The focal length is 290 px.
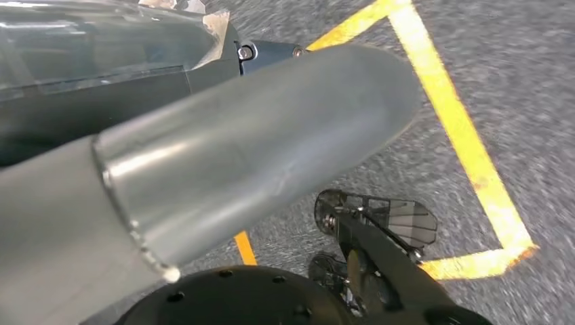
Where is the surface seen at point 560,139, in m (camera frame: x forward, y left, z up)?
(0.120, -0.113, 0.008)

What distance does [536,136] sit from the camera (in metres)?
0.12

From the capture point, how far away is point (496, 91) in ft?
0.42

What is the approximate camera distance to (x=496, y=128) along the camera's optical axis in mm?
130

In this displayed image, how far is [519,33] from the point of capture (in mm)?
122

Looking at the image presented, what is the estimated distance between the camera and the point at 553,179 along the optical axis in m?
0.12

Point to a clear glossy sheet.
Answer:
(101, 48)

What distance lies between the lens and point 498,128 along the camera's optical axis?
12.9 centimetres

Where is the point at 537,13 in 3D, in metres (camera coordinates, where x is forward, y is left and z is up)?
(0.118, -0.102, 0.060)

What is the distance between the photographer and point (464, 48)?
0.430ft

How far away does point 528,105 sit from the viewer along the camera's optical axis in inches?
4.85
